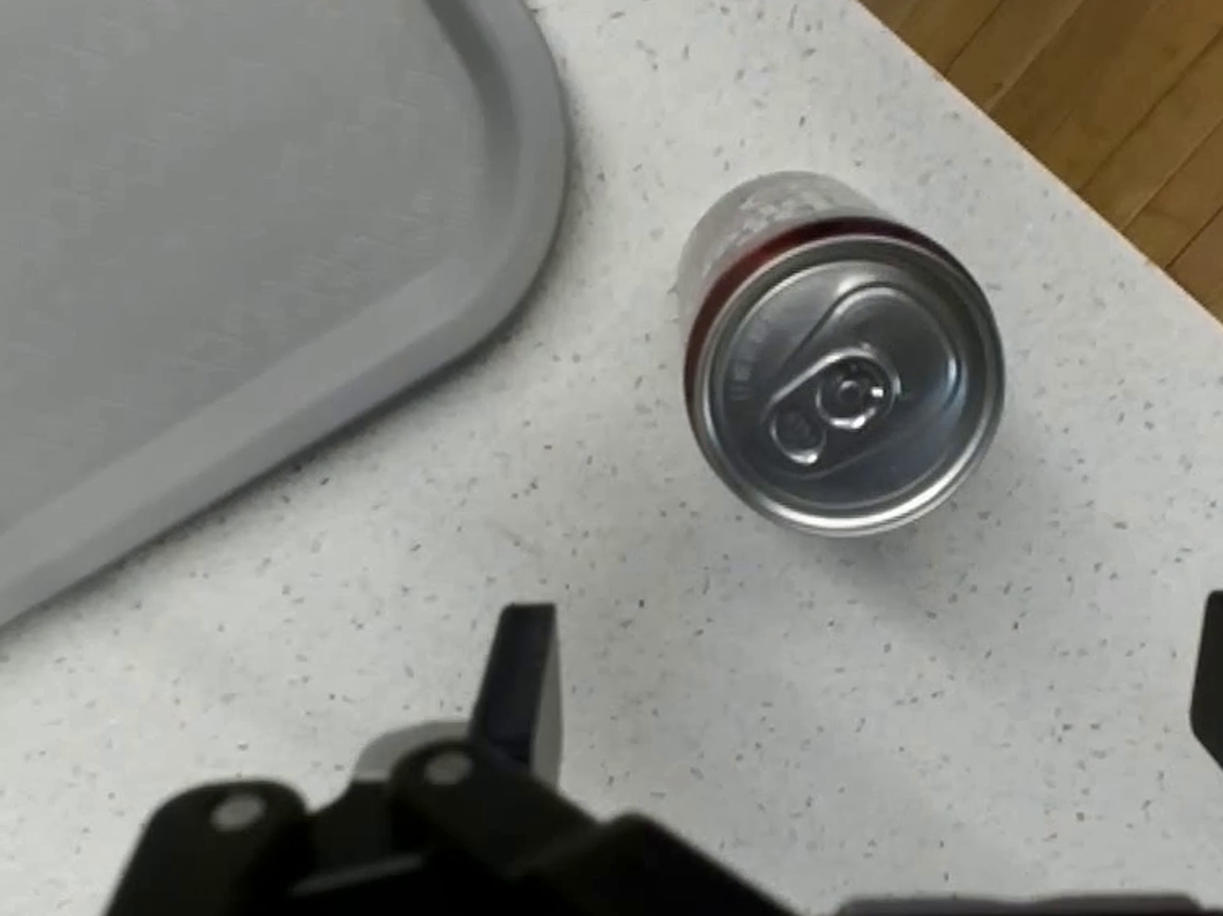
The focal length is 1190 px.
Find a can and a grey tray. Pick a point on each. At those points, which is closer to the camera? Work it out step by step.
Can: pixel (843, 372), depth ≈ 20.0 cm
Grey tray: pixel (78, 205), depth ≈ 29.8 cm
Comparison: 20.0 < 29.8
Closer to the camera: can
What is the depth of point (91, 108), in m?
0.290
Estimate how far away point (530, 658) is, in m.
0.138
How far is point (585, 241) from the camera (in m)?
0.296
